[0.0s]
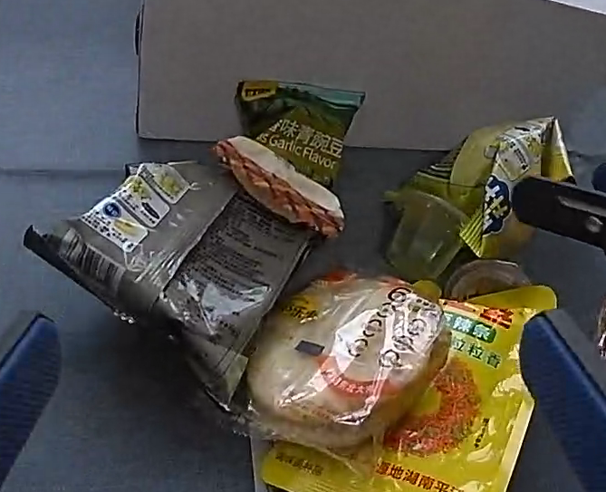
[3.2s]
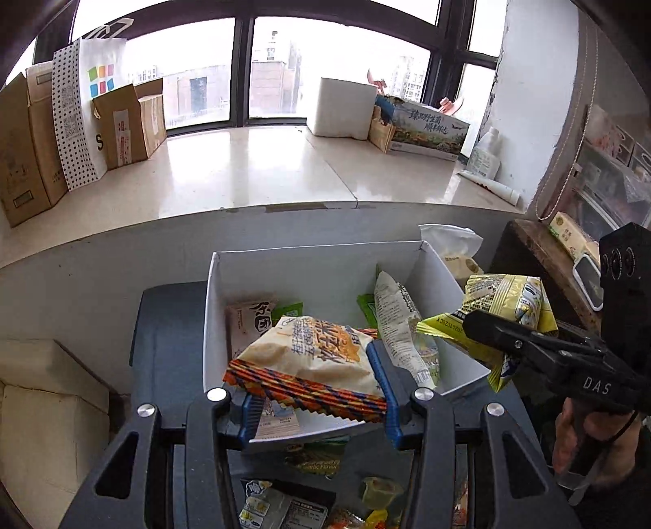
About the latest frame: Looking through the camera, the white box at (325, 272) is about 0.33 m away.
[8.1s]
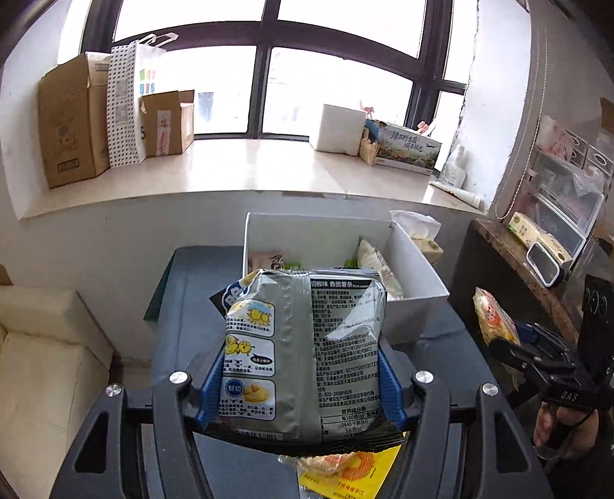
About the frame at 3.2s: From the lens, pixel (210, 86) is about 0.55 m away.
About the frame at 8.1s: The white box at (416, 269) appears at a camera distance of 0.39 m.
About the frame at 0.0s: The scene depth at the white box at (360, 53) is 0.27 m.
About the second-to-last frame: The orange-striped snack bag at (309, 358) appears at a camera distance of 0.09 m.
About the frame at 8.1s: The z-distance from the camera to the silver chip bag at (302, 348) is 0.09 m.
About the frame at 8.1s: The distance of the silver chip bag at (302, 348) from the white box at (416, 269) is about 0.35 m.
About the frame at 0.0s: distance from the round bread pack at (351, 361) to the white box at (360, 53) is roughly 0.16 m
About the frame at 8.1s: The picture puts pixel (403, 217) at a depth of 0.48 m.
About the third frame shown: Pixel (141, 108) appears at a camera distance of 0.50 m.
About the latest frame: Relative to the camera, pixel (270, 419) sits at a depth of 0.08 m.
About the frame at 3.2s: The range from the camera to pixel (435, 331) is 0.16 m.
